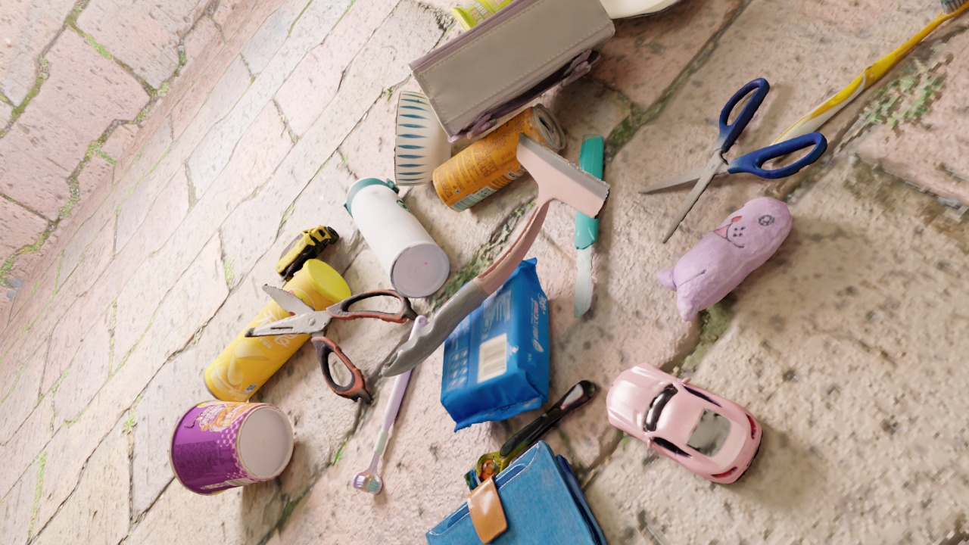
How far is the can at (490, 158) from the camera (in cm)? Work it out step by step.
Edges: (438, 197), (556, 121)
True span across the line of sight: about 15.3 cm
Span in pixels = sqrt((556 - 438)^2 + (197 - 121)^2) = 140 px
Focal length: about 690 px
Depth = focal length * true span / span in pixels = 690 * 15.3 / 140 = 75.4 cm
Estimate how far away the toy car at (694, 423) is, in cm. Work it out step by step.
Edges: (613, 382), (753, 459)
True span across the line of sight: about 11.0 cm
Span in pixels = sqrt((753 - 613)^2 + (459 - 382)^2) = 160 px
Depth = focal length * true span / span in pixels = 690 * 11.0 / 160 = 47.4 cm
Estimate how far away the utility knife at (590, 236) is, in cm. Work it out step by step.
Edges: (593, 134), (581, 316)
True span across the line of sight: about 17.2 cm
Span in pixels = sqrt((593 - 581)^2 + (316 - 134)^2) = 182 px
Depth = focal length * true span / span in pixels = 690 * 17.2 / 182 = 65.2 cm
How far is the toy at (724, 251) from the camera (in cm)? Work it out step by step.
Edges: (676, 298), (788, 207)
True span across the line of sight: about 10.7 cm
Span in pixels = sqrt((788 - 676)^2 + (298 - 207)^2) = 144 px
Depth = focal length * true span / span in pixels = 690 * 10.7 / 144 = 51.3 cm
